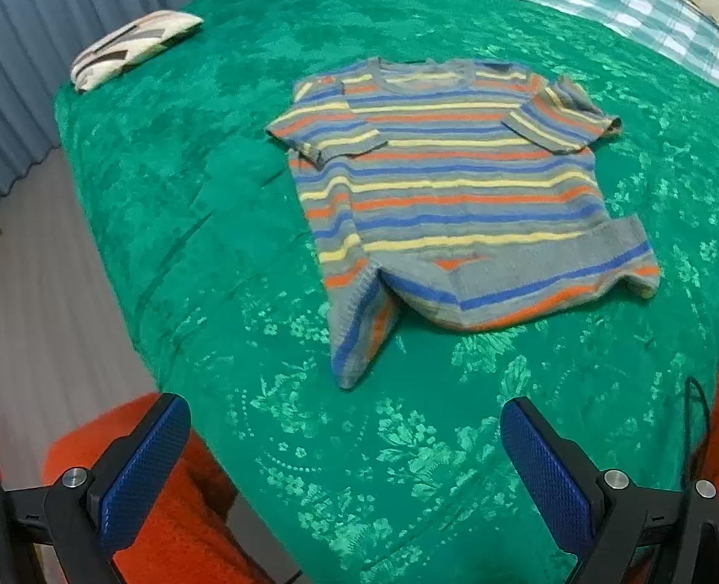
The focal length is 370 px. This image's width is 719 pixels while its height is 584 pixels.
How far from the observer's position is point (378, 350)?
260mm

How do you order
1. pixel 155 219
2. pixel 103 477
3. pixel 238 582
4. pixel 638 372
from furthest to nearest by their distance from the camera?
pixel 155 219 → pixel 638 372 → pixel 238 582 → pixel 103 477

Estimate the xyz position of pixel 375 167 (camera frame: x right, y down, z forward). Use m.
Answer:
(0.017, -0.128, 0.366)

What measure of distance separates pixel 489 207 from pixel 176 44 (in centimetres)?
87.8

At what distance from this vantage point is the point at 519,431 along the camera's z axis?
0.09 meters

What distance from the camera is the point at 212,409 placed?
25.7cm

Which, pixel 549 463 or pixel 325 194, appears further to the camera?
pixel 325 194

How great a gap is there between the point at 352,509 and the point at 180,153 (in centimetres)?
45.0

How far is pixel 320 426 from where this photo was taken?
9.36 inches

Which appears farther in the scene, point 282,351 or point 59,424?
point 59,424

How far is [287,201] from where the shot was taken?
35.4 cm

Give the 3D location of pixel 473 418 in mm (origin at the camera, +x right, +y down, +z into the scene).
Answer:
(76, 83, 227)

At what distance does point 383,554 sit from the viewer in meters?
0.19

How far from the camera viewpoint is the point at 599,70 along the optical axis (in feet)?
1.57

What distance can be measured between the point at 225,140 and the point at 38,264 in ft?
3.89

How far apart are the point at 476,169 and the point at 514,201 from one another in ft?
0.19

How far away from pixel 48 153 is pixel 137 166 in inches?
73.01

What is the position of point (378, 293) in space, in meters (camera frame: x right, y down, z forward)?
(0.012, 0.001, 0.240)

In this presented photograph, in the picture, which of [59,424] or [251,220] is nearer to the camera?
[251,220]

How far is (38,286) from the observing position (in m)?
0.95

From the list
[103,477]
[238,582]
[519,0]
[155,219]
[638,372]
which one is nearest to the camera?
[103,477]

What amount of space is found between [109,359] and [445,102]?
94.9 centimetres

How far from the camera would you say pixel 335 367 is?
240 millimetres
